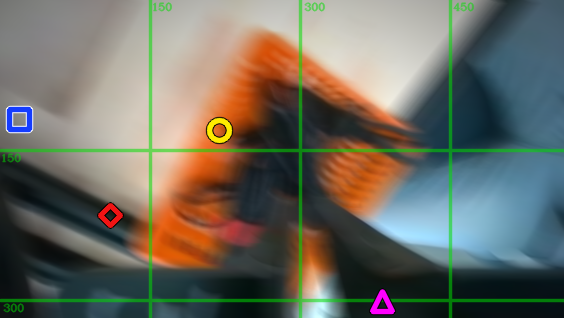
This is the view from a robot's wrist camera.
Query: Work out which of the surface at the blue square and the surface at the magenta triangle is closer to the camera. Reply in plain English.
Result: Of the surface at the blue square and the surface at the magenta triangle, the lower depth value goes to the surface at the magenta triangle.
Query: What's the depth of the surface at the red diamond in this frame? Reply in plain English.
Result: The depth of the surface at the red diamond is 216 mm.
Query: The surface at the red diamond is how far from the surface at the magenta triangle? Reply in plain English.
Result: Straight-line distance, the surface at the magenta triangle to the surface at the red diamond: 221 mm.
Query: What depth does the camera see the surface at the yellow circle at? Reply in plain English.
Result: From the lens, the surface at the yellow circle is about 197 mm away.
